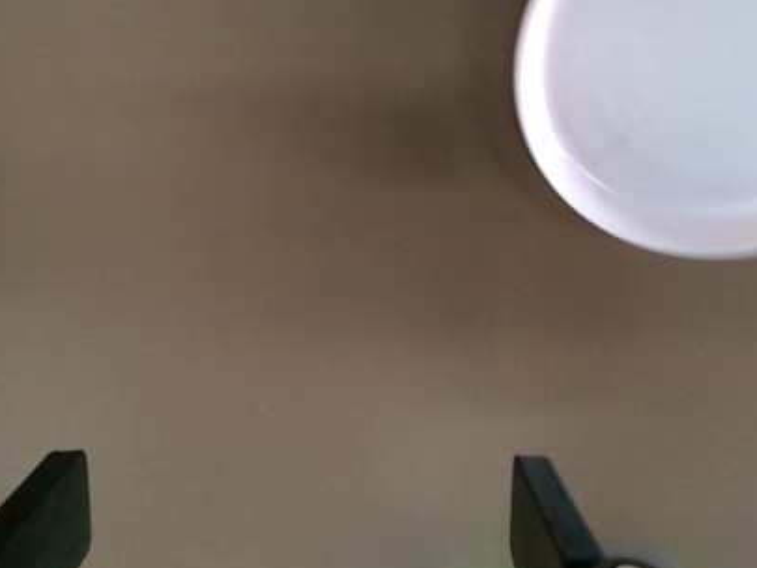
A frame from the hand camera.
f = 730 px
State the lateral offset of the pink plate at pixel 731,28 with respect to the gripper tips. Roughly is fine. 17 centimetres to the right
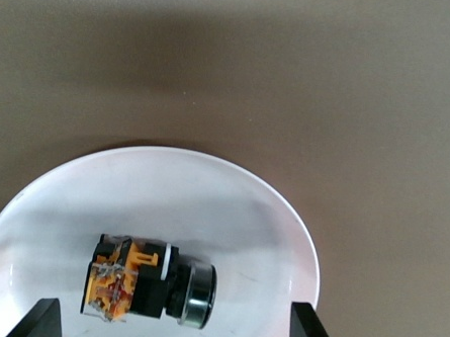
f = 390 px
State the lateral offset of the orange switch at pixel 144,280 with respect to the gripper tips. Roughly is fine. 2 centimetres to the left
